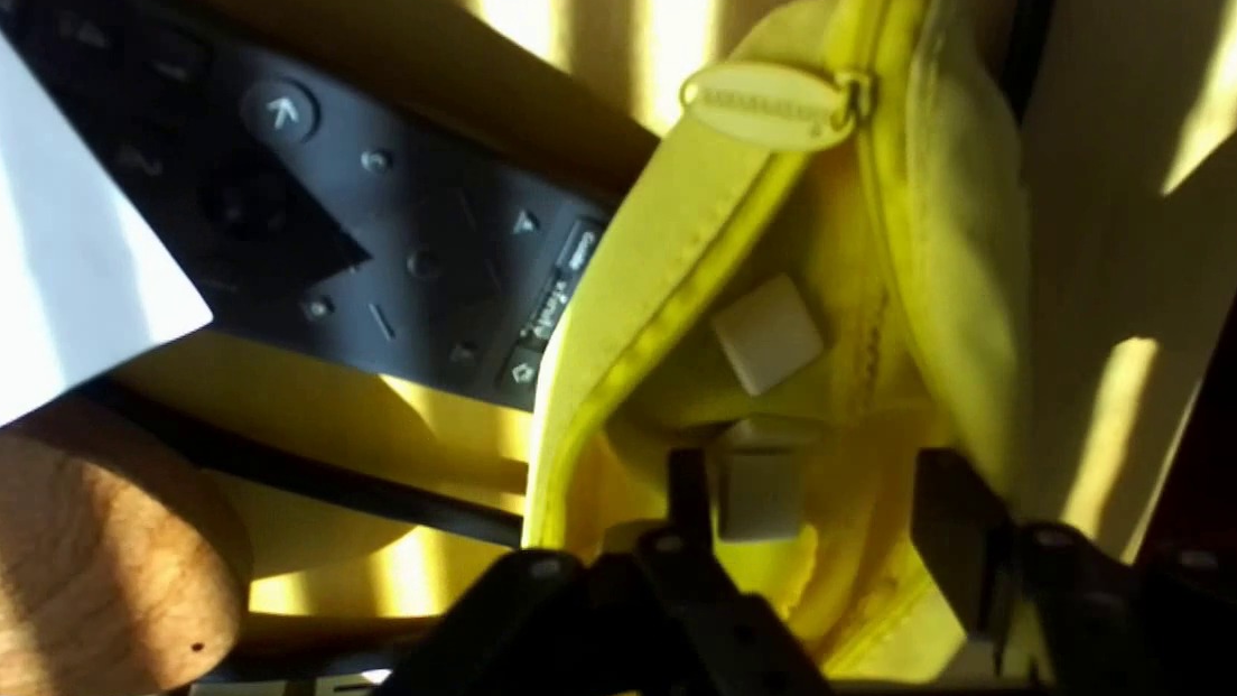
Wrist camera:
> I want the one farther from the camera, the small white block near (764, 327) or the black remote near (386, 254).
That's the small white block.
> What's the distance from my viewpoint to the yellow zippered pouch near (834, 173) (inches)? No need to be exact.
About 6 inches from the camera.
